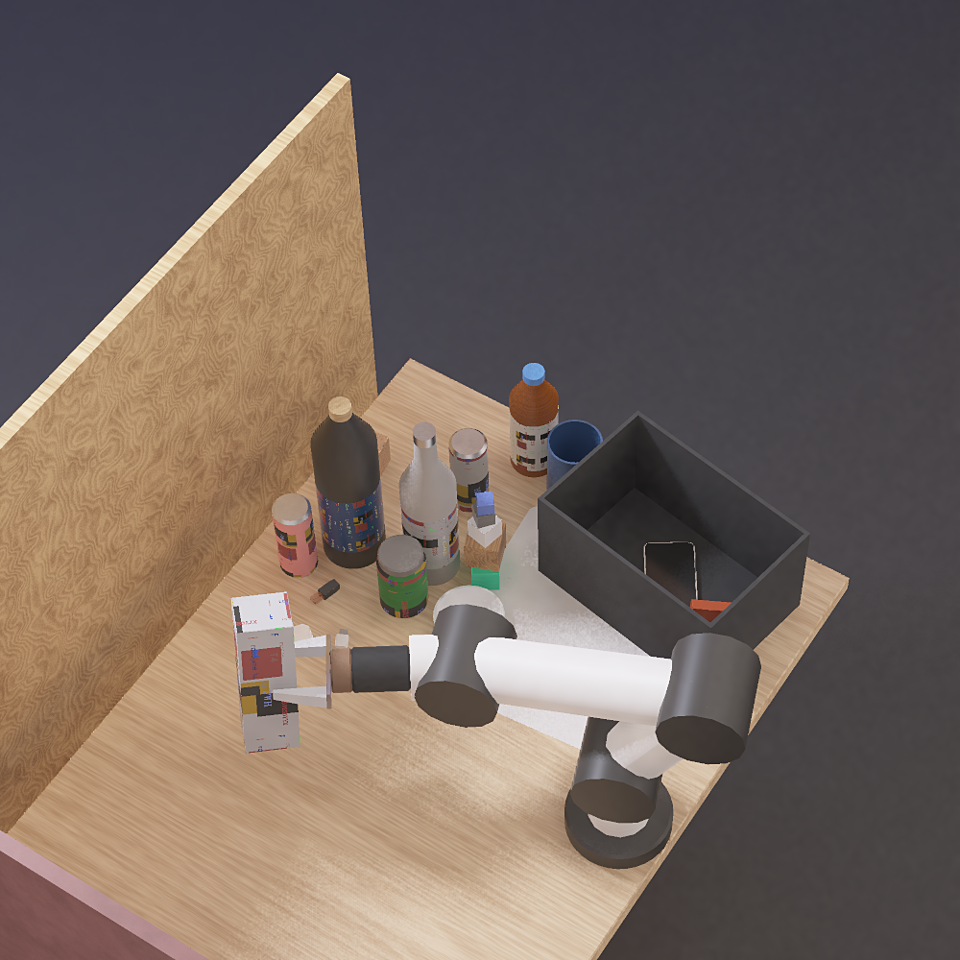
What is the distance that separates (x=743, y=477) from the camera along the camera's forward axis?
14.405ft

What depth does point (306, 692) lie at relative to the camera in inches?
120.75

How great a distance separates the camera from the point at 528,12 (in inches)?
200.49

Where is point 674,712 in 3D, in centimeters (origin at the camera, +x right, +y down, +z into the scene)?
(22.3, 26.7, 286.4)

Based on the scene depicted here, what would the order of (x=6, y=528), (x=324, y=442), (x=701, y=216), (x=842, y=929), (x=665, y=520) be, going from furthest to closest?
(x=701, y=216)
(x=842, y=929)
(x=665, y=520)
(x=324, y=442)
(x=6, y=528)

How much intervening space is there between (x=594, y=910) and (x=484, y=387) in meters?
1.559

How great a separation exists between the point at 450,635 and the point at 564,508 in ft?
1.171

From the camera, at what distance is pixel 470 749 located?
10.762 feet

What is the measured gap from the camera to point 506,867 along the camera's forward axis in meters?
3.178

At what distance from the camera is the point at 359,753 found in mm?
3280

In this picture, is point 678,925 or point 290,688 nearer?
point 290,688

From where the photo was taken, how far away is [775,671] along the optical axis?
10.960 feet

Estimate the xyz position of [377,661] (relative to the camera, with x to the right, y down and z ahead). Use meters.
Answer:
(-0.126, 0.225, 3.088)

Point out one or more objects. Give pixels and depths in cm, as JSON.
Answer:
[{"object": "bottle", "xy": [532, 420], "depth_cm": 343.2}, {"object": "box", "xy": [265, 671], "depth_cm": 306.1}]

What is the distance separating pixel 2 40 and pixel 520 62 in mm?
1055

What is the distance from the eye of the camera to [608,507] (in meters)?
3.489

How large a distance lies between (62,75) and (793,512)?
1.762 m

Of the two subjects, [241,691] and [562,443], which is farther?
[562,443]
